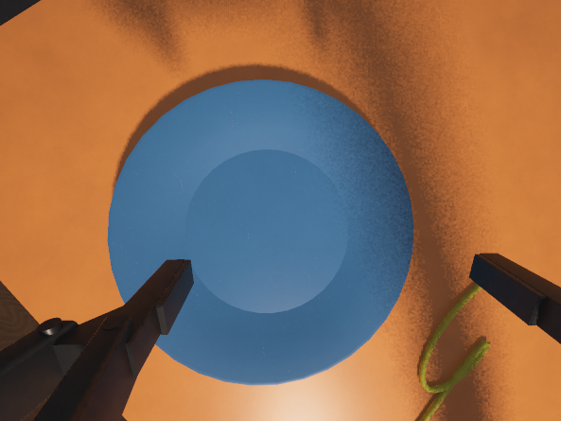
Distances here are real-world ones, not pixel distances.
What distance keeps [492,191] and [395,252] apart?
13.2 centimetres

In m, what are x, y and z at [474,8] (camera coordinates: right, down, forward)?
(0.201, -0.209, 0.276)

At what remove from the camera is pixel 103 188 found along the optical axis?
23.3 cm

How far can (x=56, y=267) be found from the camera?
228 mm

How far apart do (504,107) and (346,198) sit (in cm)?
19.9

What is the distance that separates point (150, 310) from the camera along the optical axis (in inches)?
2.87

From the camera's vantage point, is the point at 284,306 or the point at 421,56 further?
the point at 421,56

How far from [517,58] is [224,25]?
304mm

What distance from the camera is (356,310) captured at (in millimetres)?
242

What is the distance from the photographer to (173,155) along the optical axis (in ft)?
0.745

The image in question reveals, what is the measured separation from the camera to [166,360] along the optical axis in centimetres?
23.6

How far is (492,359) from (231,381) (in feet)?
0.879

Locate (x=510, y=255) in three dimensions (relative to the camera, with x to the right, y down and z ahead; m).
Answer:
(0.242, 0.048, 0.276)

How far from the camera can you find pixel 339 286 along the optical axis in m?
0.249

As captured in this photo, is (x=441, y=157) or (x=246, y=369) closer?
(x=246, y=369)

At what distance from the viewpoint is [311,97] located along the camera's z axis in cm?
23.5
